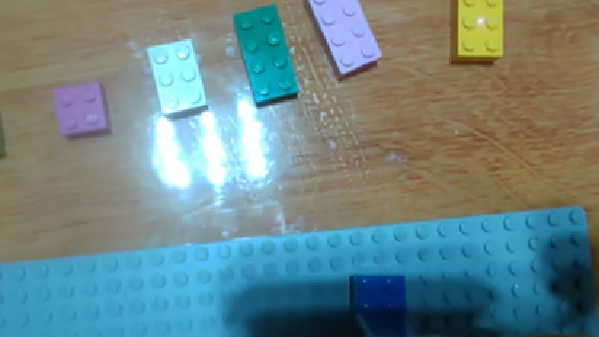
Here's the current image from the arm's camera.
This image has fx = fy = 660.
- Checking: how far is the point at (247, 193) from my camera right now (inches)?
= 9.3
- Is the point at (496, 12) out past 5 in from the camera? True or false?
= True
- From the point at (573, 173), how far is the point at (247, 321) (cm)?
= 13.1
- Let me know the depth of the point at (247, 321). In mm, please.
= 231
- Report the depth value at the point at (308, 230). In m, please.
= 0.237
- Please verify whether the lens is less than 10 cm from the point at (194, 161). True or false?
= False
